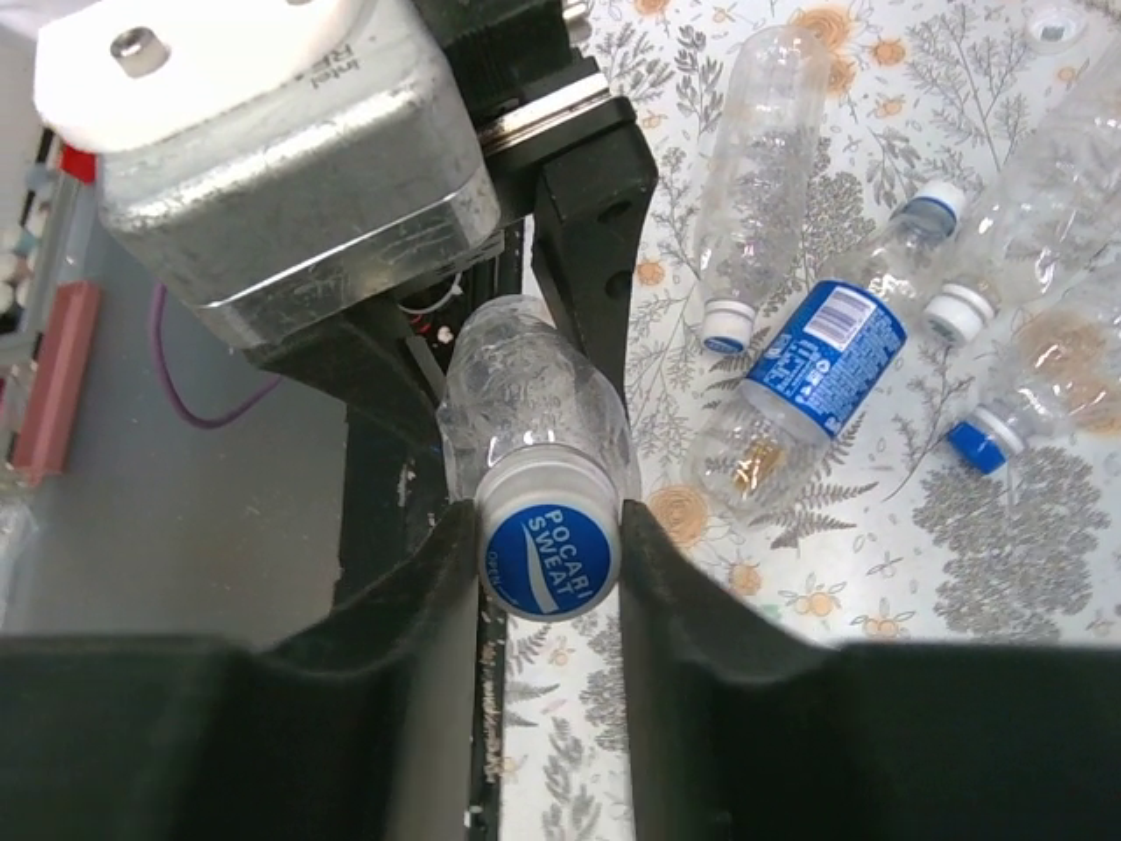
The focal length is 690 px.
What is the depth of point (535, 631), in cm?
45.0
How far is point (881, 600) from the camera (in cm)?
38.2
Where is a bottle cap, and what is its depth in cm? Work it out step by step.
Pixel: (550, 547)
Edges: (548, 445), (548, 621)
Size in pixels = 621 - 445 = 176 px
Actual size ≈ 3.7 cm
Depth = focal length · actual size / size in pixels = 690 · 3.7 / 176 = 14.5 cm
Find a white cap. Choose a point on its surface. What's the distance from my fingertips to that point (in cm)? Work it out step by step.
Where the fingertips would meet: at (554, 517), depth ≈ 14.9 cm
White cap: at (958, 314), depth ≈ 36.6 cm
Forward = object depth - fingertip depth = 36.6 - 14.9 = 21.7 cm
Right of the fingertips ≈ 21.5 cm
Down from the fingertips ≈ -8.0 cm
Total distance = √(forward² + right² + down²) = √(21.7² + 21.5² + (-8.0)²) = 31.6 cm
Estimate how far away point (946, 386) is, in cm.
40.0
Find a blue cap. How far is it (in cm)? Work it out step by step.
Pixel: (978, 447)
Edges: (956, 425), (997, 466)
Size in pixels = √((997 - 956)² + (466 - 425)²) = 58 px
Actual size ≈ 2.9 cm
Depth = focal length · actual size / size in pixels = 690 · 2.9 / 58 = 34.5 cm
